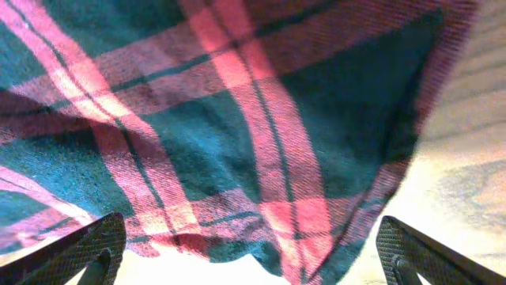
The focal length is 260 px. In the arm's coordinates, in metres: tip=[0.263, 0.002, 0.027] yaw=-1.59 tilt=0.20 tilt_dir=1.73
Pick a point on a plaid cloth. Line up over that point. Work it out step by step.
Plaid cloth: at (217, 117)
Where the gripper would land: (259, 201)
Error right in the image ~ -0.022 m
Error up in the image ~ 0.033 m
Image right, in the arm's axes = (cos(yaw), sin(yaw)) = (cos(-1.59), sin(-1.59)) = (-0.019, -1.000)
Image up, in the arm's axes = (-sin(yaw), cos(yaw)) = (1.000, -0.019)
Move = error right * image right + error up * image up = -0.022 * (-0.019, -1.000) + 0.033 * (1.000, -0.019) = (0.033, 0.021) m
Goal = tip + move = (0.263, 0.002) + (0.033, 0.021) = (0.296, 0.023) m
Distance to move = sqrt(0.033**2 + 0.021**2) = 0.039 m
Already lined up (within 0.02 m)? 0.039 >= 0.02, so no
